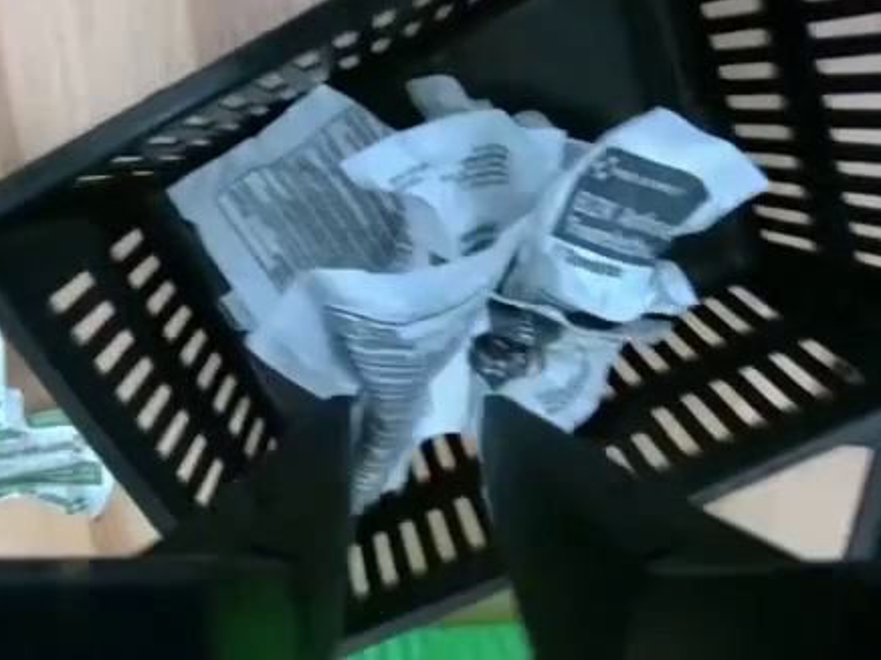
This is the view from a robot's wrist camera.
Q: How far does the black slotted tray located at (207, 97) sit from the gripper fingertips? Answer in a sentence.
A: I estimate 6.0 cm.
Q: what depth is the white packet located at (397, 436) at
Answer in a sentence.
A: It's about 12.2 cm away.
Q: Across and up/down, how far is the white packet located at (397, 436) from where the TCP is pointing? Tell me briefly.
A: Approximately 0.2 cm to the left and 1.0 cm down.
